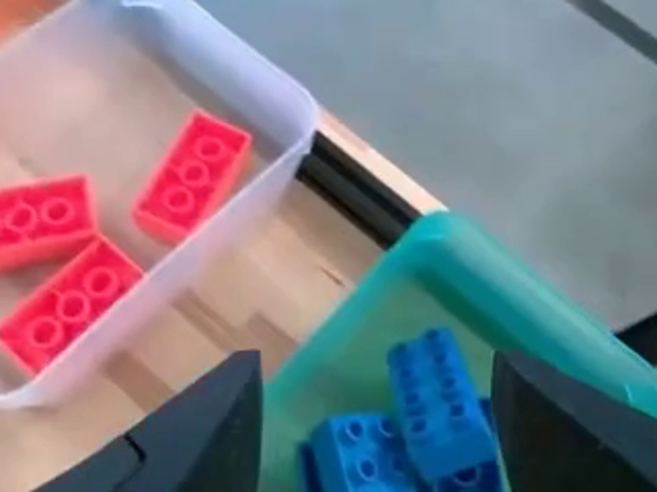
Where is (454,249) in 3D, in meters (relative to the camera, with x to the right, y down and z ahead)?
(0.058, 0.002, 0.304)

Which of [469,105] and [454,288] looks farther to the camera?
[469,105]

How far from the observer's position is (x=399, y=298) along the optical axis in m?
0.339

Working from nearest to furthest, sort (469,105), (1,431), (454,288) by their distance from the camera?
(1,431)
(454,288)
(469,105)

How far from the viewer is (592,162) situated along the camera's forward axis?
1.485 meters

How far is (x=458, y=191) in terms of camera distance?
1.400m

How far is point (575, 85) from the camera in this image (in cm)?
157.7

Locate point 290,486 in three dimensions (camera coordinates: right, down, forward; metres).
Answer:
(-0.017, 0.108, 0.295)

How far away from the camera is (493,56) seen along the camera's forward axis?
158.0 centimetres

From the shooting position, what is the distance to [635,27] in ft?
5.548

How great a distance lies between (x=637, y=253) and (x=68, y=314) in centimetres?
134.7

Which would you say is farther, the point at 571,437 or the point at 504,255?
the point at 504,255

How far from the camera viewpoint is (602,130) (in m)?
1.531

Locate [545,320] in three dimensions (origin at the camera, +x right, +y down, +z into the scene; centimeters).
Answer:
(9.7, 3.4, 29.7)

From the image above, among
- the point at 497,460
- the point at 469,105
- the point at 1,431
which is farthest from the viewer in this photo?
the point at 469,105

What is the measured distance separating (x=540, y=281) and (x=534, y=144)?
4.176 ft

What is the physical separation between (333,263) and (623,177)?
4.333 feet

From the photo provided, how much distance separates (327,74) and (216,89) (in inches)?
45.94

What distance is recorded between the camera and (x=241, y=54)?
315 mm

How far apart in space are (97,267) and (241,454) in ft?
0.804

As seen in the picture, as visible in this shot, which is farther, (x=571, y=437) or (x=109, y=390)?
(x=109, y=390)

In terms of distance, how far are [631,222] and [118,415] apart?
4.482ft

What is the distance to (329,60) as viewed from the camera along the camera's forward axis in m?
1.499
